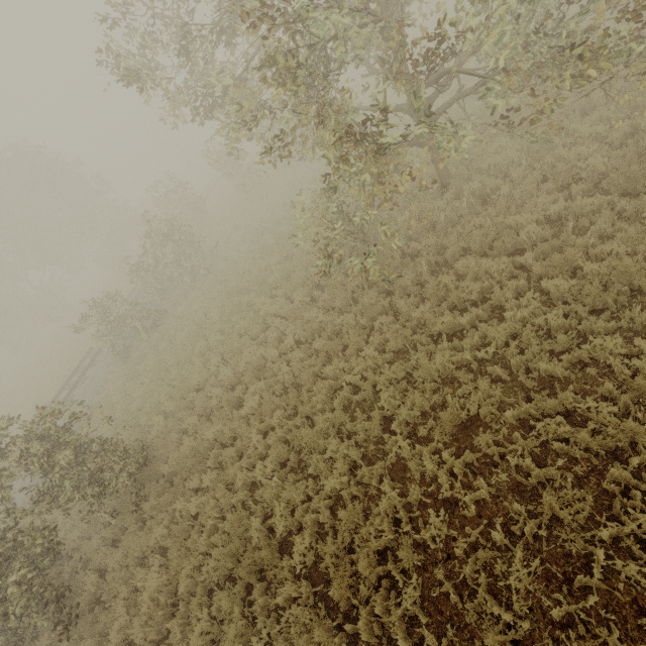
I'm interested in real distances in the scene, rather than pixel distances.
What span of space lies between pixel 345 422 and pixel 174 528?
15.5ft

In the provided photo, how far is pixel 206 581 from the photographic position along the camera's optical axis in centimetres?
646

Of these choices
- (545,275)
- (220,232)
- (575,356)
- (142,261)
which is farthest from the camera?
(220,232)

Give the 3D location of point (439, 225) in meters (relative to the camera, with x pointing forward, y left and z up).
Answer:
(9.42, -3.40, 2.84)

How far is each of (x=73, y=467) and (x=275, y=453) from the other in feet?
17.2

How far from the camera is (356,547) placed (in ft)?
16.8

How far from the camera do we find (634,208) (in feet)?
20.7

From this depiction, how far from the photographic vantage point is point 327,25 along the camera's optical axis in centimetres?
568

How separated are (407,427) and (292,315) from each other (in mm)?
5524

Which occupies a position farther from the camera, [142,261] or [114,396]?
[142,261]

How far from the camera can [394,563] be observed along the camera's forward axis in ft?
17.0

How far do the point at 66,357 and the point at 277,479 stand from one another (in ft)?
75.5

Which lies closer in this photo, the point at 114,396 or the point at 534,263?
the point at 534,263

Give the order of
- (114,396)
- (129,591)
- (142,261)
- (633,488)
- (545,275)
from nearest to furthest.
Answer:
(633,488), (545,275), (129,591), (114,396), (142,261)

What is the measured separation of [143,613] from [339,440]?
539 cm

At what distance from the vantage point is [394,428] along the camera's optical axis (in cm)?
633

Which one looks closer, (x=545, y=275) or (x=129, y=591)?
(x=545, y=275)

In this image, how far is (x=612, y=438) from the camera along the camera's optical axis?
4645 mm

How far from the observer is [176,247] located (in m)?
17.0

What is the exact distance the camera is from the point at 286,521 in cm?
629

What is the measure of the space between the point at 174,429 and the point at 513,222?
1154cm

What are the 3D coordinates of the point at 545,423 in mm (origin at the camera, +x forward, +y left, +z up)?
(5285, -3642, -1643)

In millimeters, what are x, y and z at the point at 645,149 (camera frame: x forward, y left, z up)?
(6820, -6810, 3655)
